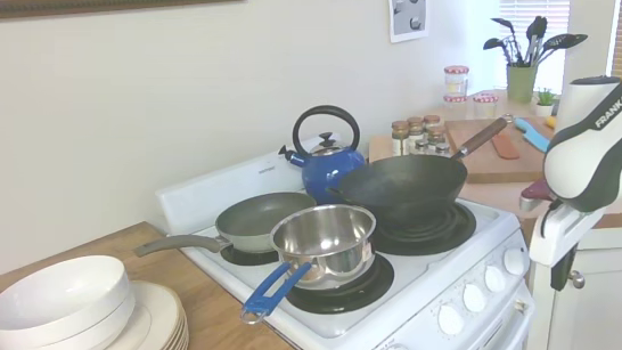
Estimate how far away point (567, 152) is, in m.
0.507
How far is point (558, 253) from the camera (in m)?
0.641
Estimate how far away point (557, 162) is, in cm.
51.8
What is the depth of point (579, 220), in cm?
67.5
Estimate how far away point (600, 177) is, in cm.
48.2
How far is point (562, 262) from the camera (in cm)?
70.6
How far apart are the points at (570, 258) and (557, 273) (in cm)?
3.3
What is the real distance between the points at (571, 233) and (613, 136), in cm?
23.7
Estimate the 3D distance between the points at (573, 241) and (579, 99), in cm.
21.9
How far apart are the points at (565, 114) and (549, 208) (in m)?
0.129
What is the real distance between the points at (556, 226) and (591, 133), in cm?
17.4
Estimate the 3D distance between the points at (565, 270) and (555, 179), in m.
0.258
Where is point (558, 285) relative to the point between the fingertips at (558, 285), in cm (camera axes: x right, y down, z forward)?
-0.5, -0.3, -1.0
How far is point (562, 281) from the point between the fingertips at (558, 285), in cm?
2.4
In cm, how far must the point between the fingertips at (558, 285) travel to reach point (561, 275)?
3.4
